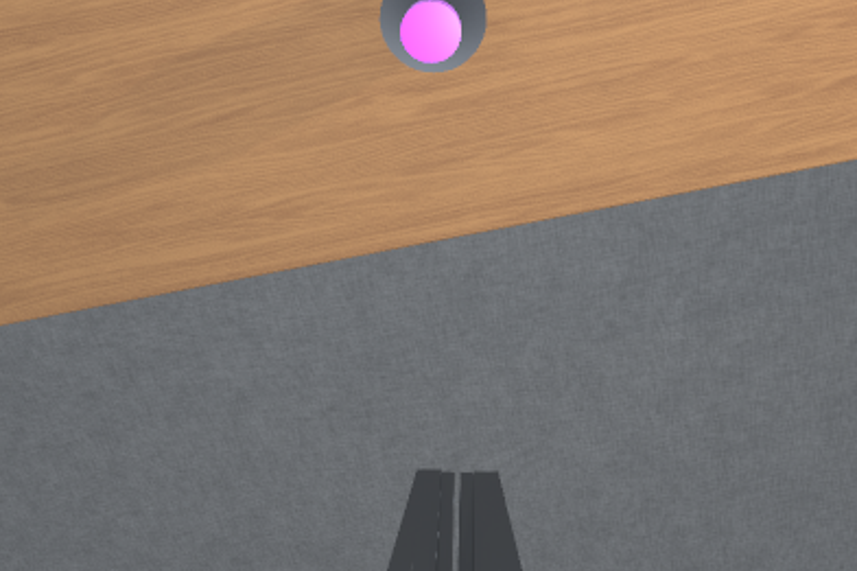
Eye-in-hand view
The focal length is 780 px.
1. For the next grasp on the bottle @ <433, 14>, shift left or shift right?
Left.
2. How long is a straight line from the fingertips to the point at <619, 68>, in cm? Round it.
Roughly 43 cm.
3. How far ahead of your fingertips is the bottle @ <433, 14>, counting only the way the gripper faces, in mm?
Roughly 281 mm.
